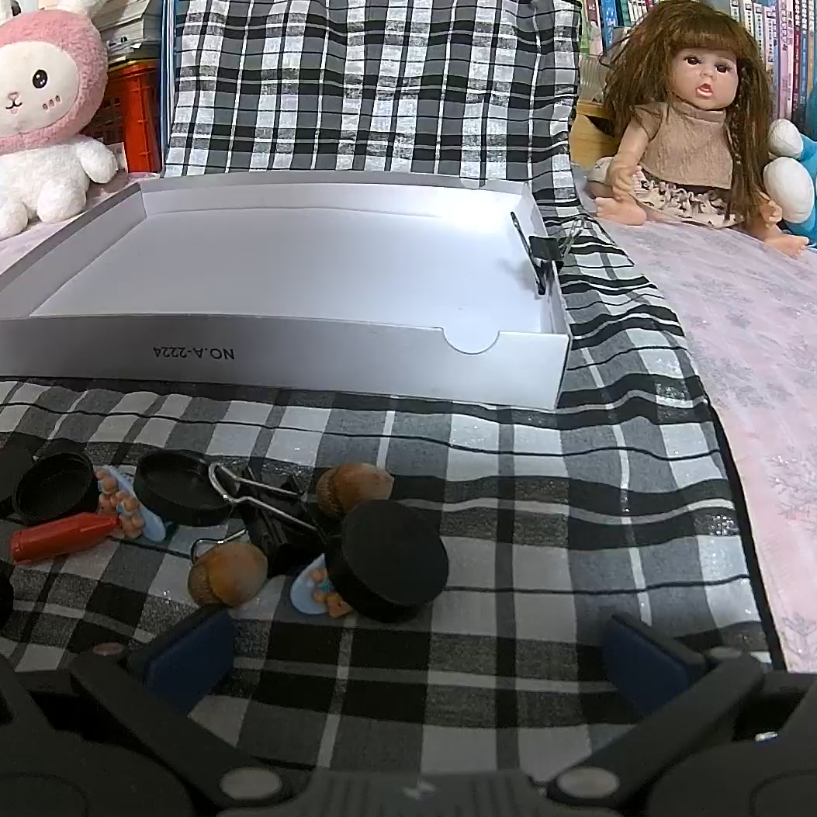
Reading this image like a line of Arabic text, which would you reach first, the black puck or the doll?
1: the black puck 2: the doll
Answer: 2
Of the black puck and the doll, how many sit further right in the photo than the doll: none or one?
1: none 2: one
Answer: 1
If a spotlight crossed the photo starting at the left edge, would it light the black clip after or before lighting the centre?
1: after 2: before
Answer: 2
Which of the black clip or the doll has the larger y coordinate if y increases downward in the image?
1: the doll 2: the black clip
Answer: 2
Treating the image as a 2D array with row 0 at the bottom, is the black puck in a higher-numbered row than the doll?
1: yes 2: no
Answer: 2
